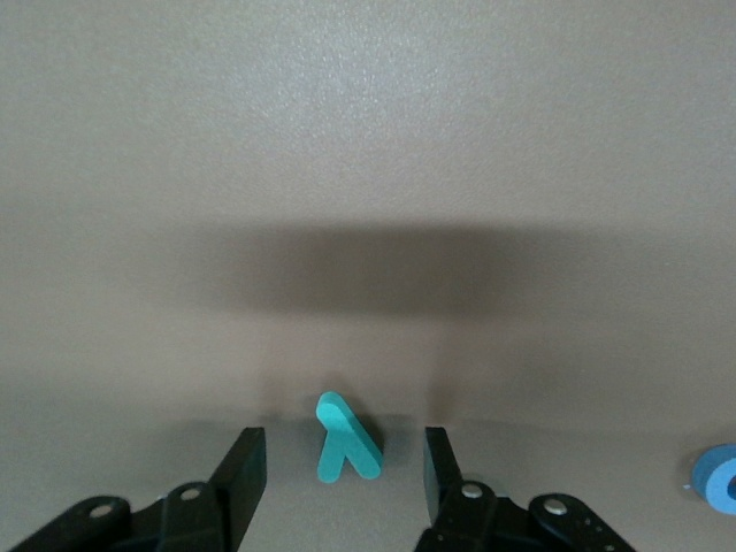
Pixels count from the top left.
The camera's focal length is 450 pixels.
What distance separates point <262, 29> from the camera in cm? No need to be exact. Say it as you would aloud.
Thirteen centimetres.
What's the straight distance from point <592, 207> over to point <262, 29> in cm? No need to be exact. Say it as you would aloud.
Twelve centimetres.
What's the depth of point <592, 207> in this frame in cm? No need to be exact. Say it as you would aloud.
Fourteen centimetres.
